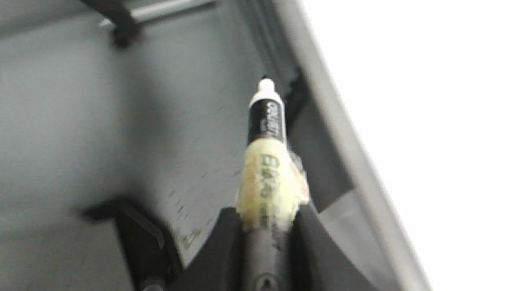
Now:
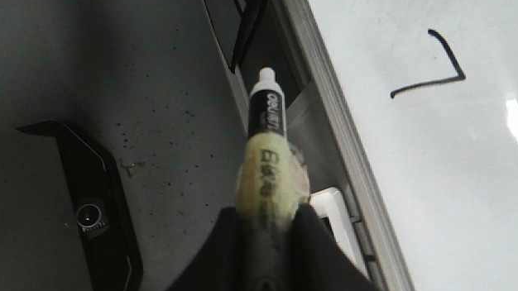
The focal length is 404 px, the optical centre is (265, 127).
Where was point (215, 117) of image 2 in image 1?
hidden
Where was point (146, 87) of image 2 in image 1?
[196, 151]
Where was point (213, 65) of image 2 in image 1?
hidden
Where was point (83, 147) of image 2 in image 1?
[140, 224]
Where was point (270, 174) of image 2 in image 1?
moved
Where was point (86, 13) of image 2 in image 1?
[135, 85]
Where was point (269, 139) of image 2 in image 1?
moved
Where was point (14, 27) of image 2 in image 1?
[71, 106]
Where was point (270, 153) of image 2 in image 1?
moved
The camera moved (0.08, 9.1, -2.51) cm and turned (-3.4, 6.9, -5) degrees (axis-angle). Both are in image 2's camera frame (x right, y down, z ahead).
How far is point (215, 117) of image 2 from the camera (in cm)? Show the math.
Same point in image 1: hidden, so can't triangulate
Depth by eye: about 114.6 cm
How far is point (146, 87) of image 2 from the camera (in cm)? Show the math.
Same point in image 1: (196, 151)
Lens distortion: small
With the camera's turn undone = (196, 151) rotated by (3.4, -6.9, 5) degrees = (144, 119)
Parallax in y = 119 - 87 = 32 px
Pixels from centre = 119 - 127 = -8 px
Depth = (focal length * move down - pixels from centre * move ahead) / parallax = (404 * 9.1 - (-8) * (-2.51)) / 32 = (3676.4 - 20.08) / 32 = 3656.32 / 32 = 114.3 cm
